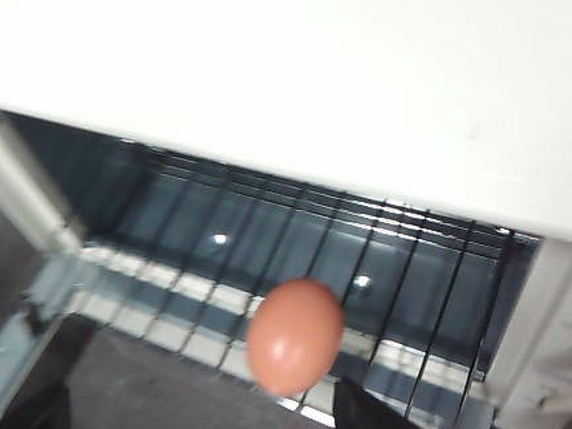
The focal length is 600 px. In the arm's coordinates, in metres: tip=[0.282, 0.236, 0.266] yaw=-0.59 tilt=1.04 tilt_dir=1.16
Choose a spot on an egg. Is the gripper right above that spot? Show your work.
Egg: at (295, 335)
Where the gripper would land: below the image
Offset right in the image ≈ 0.005 m
Offset up in the image ≈ 0.089 m
Image right, in the arm's axes = (cos(yaw), sin(yaw)) = (cos(-0.59), sin(-0.59)) = (0.831, -0.556)
Image up, in the arm's axes = (-sin(yaw), cos(yaw)) = (0.556, 0.831)
Move = offset right * image right + offset up * image up = 0.005 * (0.831, -0.556) + 0.089 * (0.556, 0.831) = (0.054, 0.071) m
New position = tip + move = (0.282, 0.236) + (0.054, 0.071) = (0.336, 0.307) m
Distance to move = sqrt(0.054^2 + 0.071^2) = 0.089 m
Lined up (within 0.02 m)? 0.089 >= 0.02, so no
